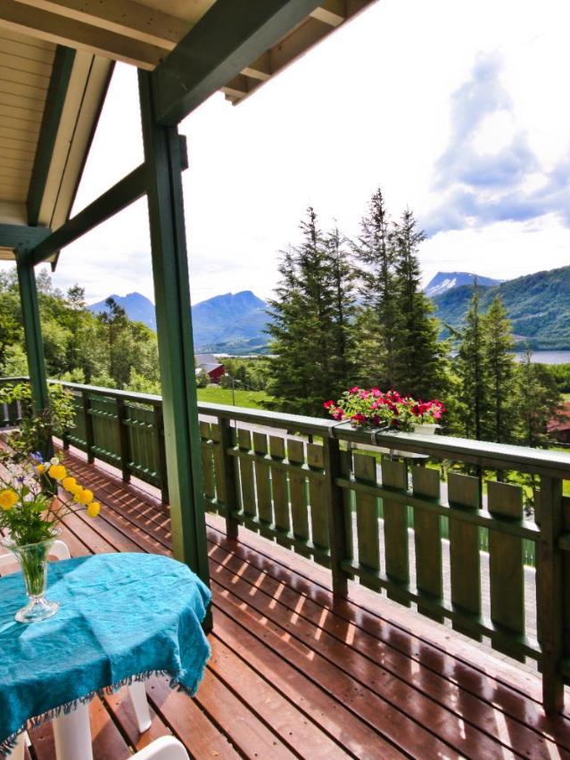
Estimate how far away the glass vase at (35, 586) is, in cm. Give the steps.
Edge pixels: (29, 543), (34, 622)
True span ≈ 21.2 cm
Apparent span = √((34 − 29)² + (622 − 543)²) = 79 px
Focal length ≈ 520 px
Distance from the camera = focal length × true span ÷ apparent span = 520 × 21.2 ÷ 79 = 139.5 cm
